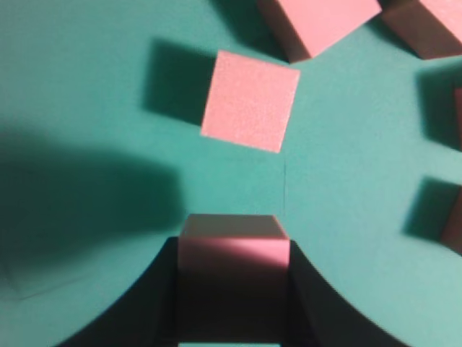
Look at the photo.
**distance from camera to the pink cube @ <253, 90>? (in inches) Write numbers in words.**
Five inches

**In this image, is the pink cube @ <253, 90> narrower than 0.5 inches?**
No

